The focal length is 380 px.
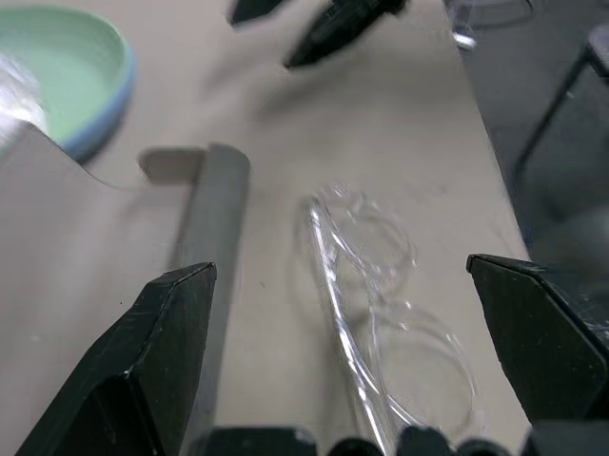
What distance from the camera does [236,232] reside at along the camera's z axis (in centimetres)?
17.3

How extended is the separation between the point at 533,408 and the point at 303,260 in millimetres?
112

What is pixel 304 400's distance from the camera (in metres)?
0.140

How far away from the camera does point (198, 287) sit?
3.52 inches

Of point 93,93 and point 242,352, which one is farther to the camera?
point 93,93

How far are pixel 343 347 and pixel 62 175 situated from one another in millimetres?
155

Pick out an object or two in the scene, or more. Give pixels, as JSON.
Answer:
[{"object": "glasses", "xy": [380, 314]}]

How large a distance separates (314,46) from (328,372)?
160mm

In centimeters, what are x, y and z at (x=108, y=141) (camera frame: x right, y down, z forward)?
(-11.8, -5.4, 22.3)

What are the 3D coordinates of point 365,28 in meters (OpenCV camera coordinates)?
(0.032, -0.109, 0.200)

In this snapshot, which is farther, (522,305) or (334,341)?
(334,341)

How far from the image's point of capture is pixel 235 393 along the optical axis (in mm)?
142

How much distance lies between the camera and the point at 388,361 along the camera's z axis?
0.145 m

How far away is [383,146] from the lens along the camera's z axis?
210 mm

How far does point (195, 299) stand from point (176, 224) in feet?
0.368

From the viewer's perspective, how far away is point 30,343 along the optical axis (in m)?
0.155

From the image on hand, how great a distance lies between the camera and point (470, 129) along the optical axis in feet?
0.702

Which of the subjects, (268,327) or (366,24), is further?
(366,24)
